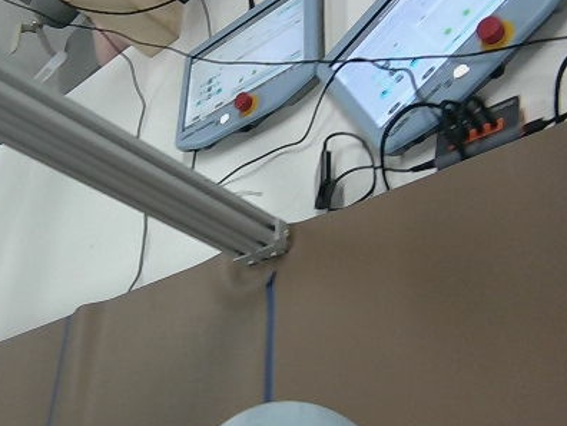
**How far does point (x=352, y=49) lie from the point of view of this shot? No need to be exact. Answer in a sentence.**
From the lens, point (x=352, y=49) is about 0.88 meters away.

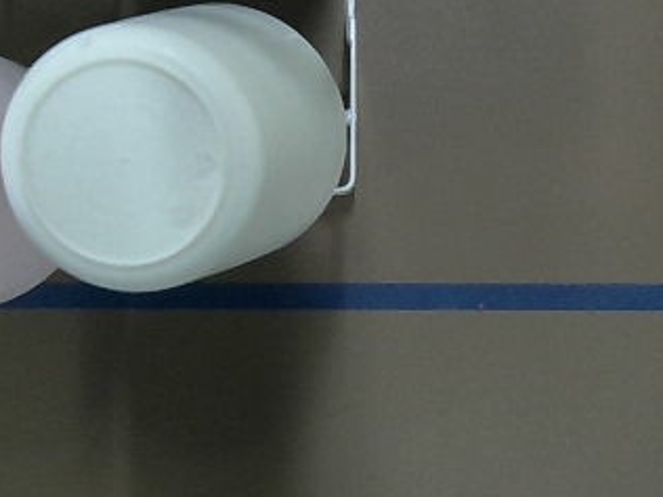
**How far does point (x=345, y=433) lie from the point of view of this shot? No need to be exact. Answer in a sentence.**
From the lens, point (x=345, y=433) is about 0.36 meters away.

